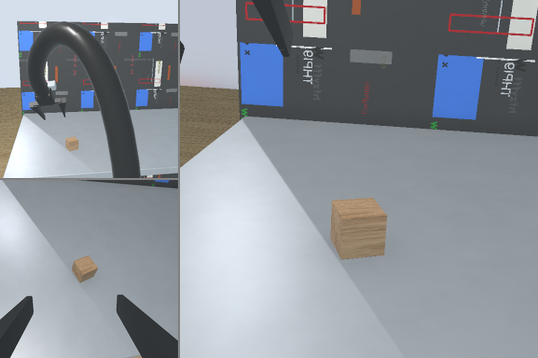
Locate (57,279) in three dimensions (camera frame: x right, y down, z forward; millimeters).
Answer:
(-86, 28, 370)

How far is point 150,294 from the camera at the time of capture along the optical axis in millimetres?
415

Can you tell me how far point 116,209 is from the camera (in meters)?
0.609

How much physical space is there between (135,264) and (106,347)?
264mm

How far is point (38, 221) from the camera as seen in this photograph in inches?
18.40

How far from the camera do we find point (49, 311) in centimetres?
32.2

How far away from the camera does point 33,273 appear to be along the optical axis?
1.184 ft

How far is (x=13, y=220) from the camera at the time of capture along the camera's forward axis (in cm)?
44.4

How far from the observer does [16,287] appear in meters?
0.331

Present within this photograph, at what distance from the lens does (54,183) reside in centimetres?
61.5

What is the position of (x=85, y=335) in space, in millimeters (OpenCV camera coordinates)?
(-8, 149, 314)

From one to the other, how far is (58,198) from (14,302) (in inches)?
17.54

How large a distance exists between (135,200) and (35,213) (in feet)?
1.545

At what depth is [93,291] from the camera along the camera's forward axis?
0.376 meters

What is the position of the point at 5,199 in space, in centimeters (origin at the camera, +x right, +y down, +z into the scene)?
(-31.2, -26.1, 49.0)
